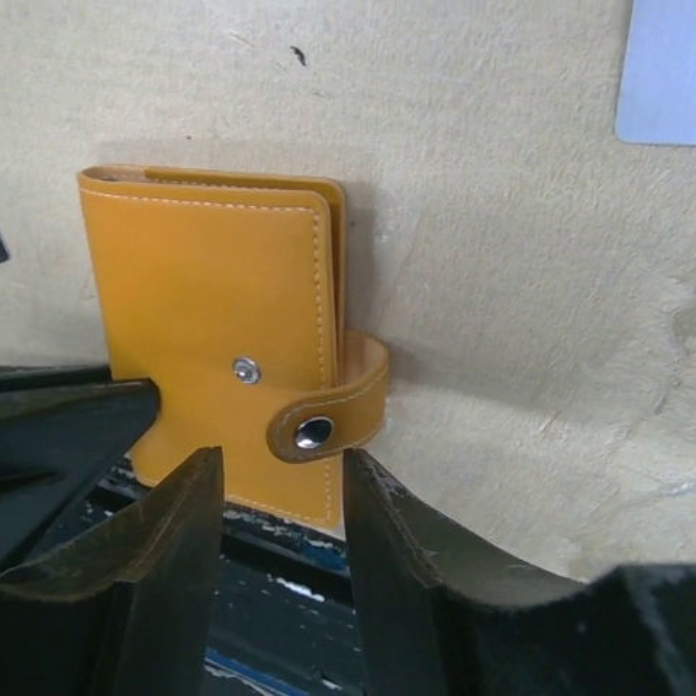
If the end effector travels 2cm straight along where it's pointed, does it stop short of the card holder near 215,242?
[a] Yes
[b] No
[a]
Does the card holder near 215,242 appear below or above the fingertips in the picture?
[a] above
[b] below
[a]
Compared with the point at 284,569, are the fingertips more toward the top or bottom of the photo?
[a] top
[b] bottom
[a]
